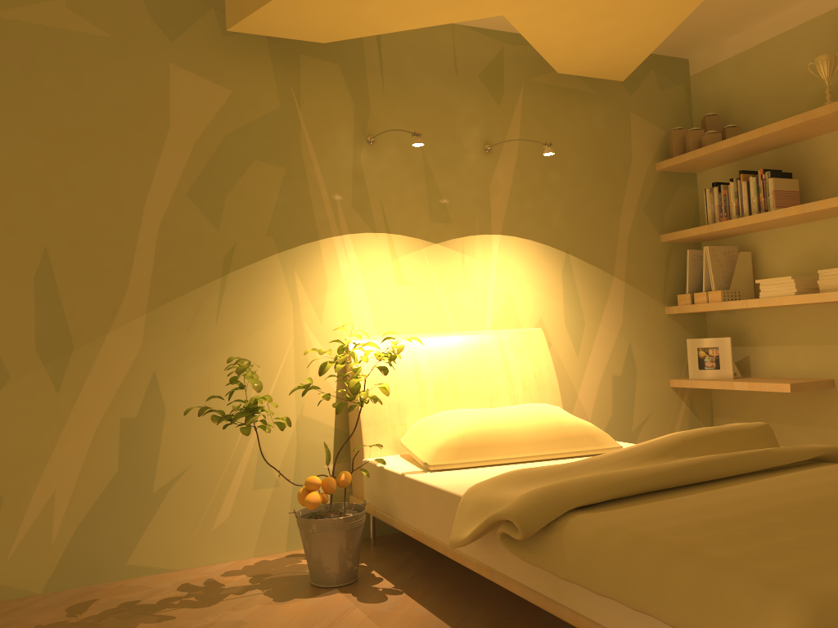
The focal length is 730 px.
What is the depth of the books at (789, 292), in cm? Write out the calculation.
Edges: (759, 295), (818, 290)
Physical size ≈ 27.9 cm
Size in the image = √((818 − 759)² + (295 − 290)²) = 59 px
Depth = focal length × physical size / size in the image = 730 × 27.9 / 59 = 345.2 cm
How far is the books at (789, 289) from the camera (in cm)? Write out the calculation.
Edges: (760, 290), (818, 289)
Physical size ≈ 27.5 cm
Size in the image = √((818 − 760)² + (290 − 289)²) = 58 px
Depth = focal length × physical size / size in the image = 730 × 27.5 / 58 = 346.1 cm
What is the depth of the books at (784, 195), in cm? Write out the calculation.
Edges: (782, 178), (782, 208)
Physical size ≈ 14.5 cm
Size in the image = 208 − 178 = 30 px
Depth = focal length × physical size / size in the image = 730 × 14.5 / 30 = 352.8 cm
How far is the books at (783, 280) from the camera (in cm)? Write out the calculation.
Edges: (755, 282), (817, 280)
Physical size ≈ 29.6 cm
Size in the image = √((817 − 755)² + (282 − 280)²) = 62 px
Depth = focal length × physical size / size in the image = 730 × 29.6 / 62 = 348.5 cm
